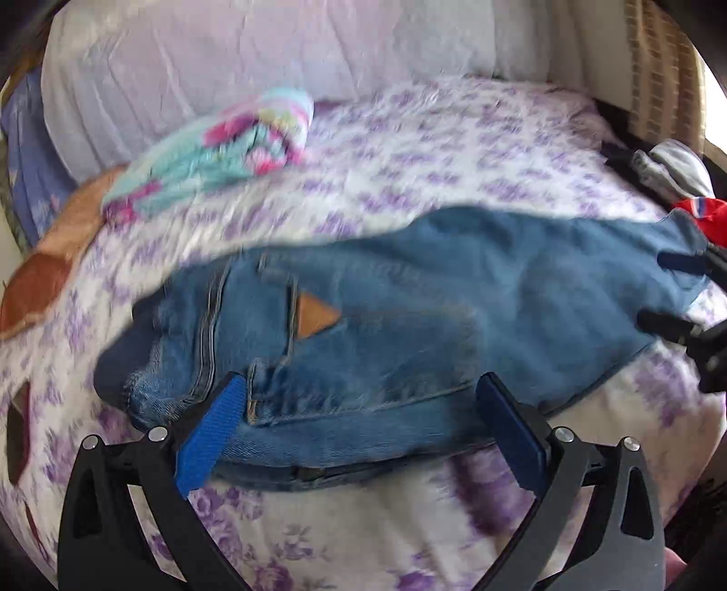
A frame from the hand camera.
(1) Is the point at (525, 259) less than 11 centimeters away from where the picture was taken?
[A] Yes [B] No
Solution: [B]
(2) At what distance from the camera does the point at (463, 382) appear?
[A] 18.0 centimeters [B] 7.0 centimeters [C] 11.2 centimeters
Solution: [C]
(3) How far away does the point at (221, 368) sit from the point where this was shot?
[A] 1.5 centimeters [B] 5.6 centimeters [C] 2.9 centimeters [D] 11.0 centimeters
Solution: [D]
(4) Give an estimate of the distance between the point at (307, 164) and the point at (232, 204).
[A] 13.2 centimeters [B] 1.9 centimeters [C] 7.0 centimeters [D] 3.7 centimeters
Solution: [A]
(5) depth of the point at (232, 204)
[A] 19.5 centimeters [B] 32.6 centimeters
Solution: [B]
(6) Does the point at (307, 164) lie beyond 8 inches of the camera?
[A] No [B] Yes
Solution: [B]
